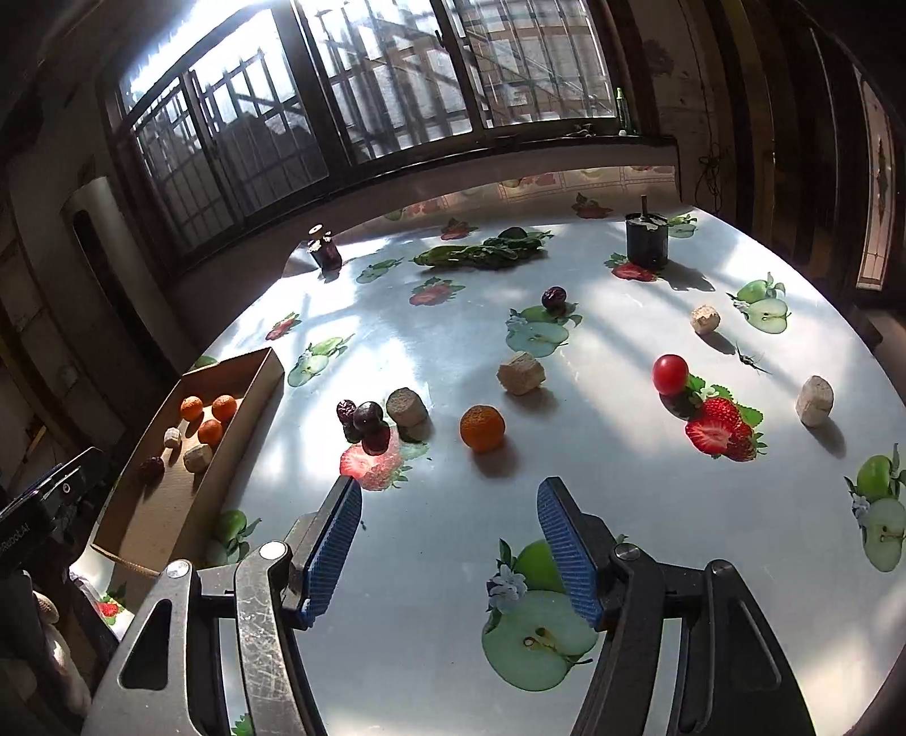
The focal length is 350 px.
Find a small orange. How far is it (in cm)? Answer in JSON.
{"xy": [482, 428], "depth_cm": 22.9}
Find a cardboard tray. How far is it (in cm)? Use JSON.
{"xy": [190, 512], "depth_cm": 21.8}
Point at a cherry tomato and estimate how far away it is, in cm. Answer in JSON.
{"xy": [671, 371], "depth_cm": 21.2}
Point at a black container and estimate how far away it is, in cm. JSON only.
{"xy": [646, 239], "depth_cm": 34.6}
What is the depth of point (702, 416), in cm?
20.2
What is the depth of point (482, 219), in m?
0.633
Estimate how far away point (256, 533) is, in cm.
23.2
